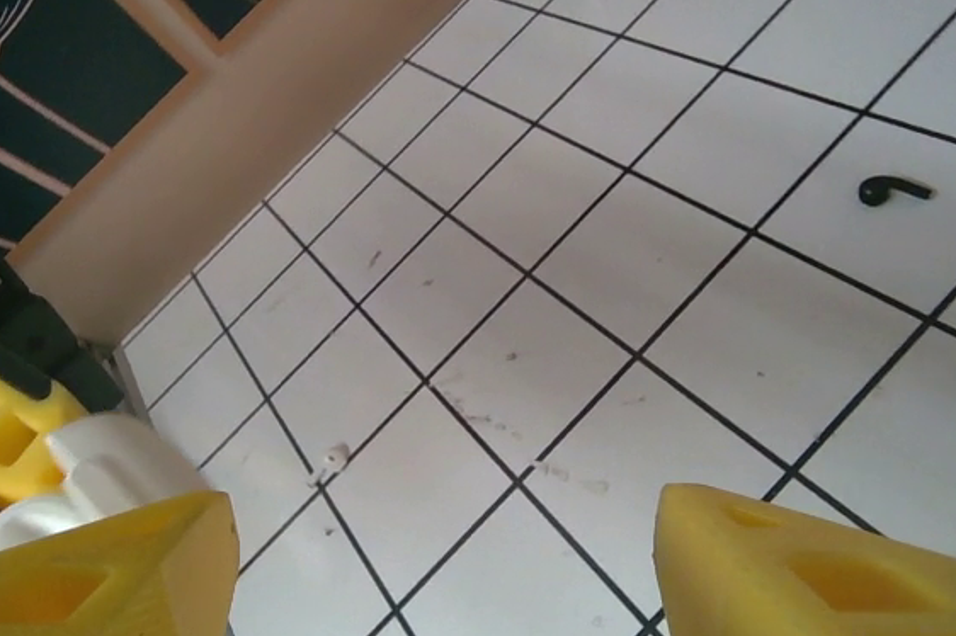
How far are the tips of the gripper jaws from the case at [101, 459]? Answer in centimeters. 8.0 centimeters.
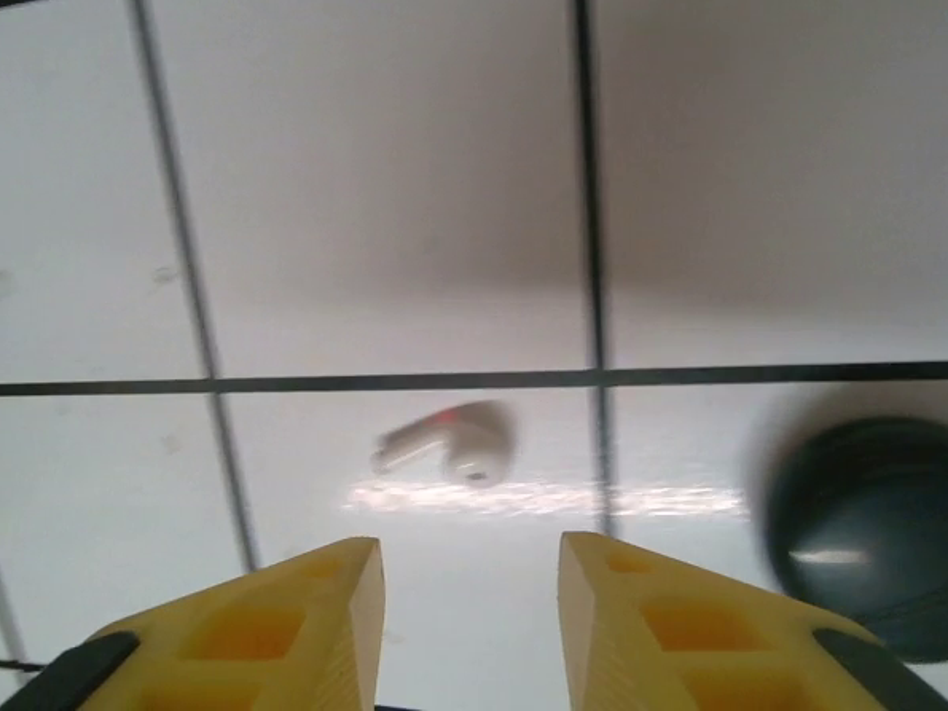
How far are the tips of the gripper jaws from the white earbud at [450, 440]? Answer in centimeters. 6.1 centimeters.
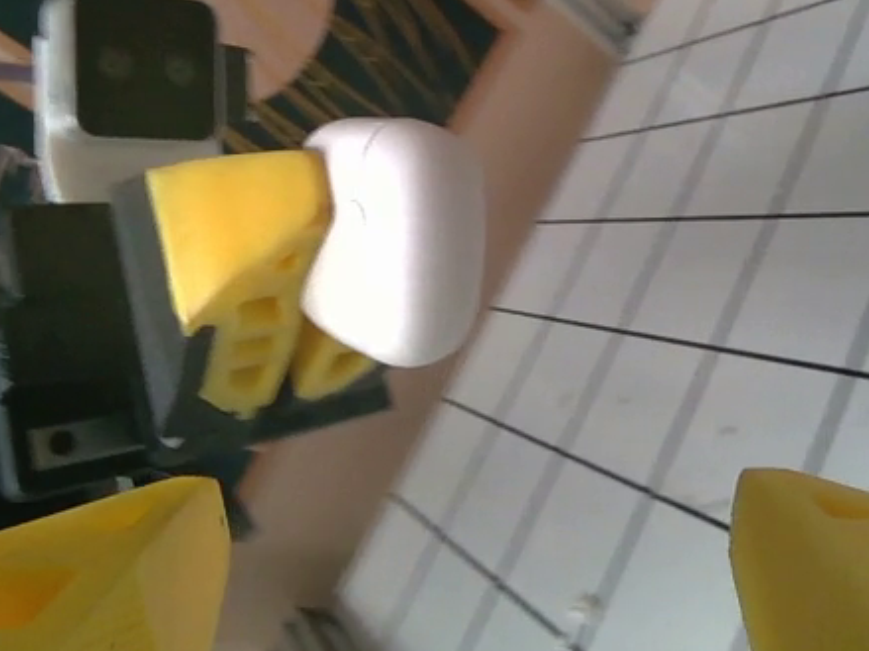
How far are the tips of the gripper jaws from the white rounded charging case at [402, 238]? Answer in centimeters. 5.1 centimeters.
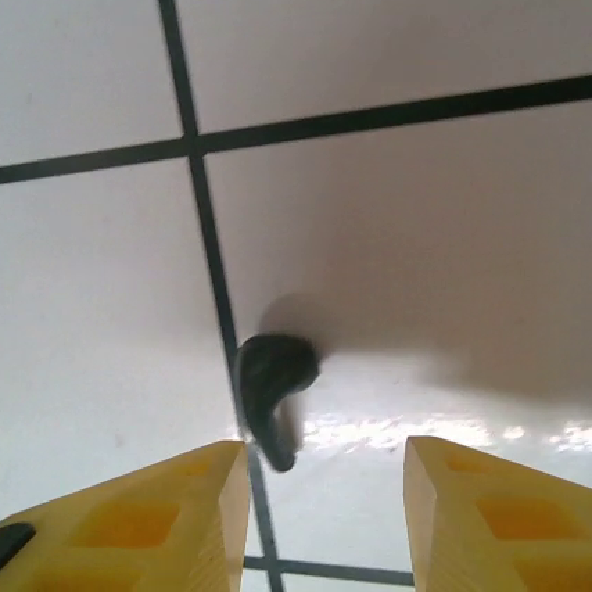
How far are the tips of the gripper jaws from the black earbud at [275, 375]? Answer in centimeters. 2.2 centimeters.
